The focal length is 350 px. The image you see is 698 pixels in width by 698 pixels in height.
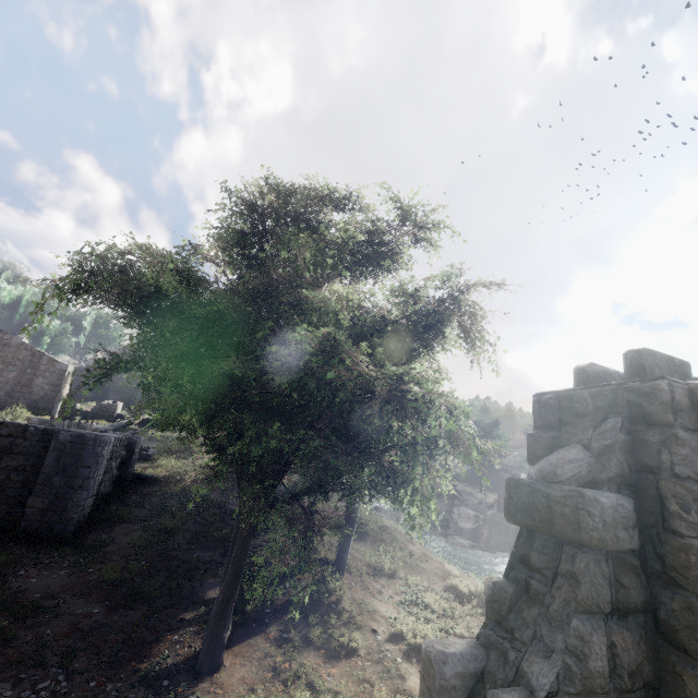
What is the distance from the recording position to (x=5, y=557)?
29.1 ft

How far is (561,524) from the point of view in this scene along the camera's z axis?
2.56 metres

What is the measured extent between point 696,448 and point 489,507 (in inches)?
2042

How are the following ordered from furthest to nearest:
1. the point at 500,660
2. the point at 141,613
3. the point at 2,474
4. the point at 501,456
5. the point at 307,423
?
the point at 501,456
the point at 2,474
the point at 141,613
the point at 307,423
the point at 500,660

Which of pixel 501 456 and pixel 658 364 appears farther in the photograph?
pixel 501 456

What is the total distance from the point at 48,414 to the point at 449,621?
3116 centimetres

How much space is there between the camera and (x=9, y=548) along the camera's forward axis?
961 cm

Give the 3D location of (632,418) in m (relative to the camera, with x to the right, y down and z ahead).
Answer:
(2.28, 0.56, 2.81)

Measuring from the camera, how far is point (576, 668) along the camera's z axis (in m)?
2.15

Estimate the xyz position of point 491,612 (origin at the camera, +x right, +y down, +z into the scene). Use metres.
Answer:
(1.12, 2.07, 2.74)

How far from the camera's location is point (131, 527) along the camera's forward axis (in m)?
11.8

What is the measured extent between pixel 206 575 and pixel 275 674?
367cm

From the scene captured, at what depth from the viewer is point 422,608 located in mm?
10055

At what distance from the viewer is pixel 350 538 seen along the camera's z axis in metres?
10.6

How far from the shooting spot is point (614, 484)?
2.60 metres

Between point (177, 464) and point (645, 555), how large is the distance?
20.8 meters

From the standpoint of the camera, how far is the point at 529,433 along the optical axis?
12.1 ft

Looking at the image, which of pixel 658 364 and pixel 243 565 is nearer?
pixel 658 364

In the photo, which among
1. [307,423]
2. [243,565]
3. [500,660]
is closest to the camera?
[500,660]

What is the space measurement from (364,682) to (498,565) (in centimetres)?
3502

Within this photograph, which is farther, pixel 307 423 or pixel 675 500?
pixel 307 423

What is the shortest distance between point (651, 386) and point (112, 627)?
1044 cm

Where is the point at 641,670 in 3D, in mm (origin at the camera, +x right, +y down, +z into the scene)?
(1924, 2110, 2293)
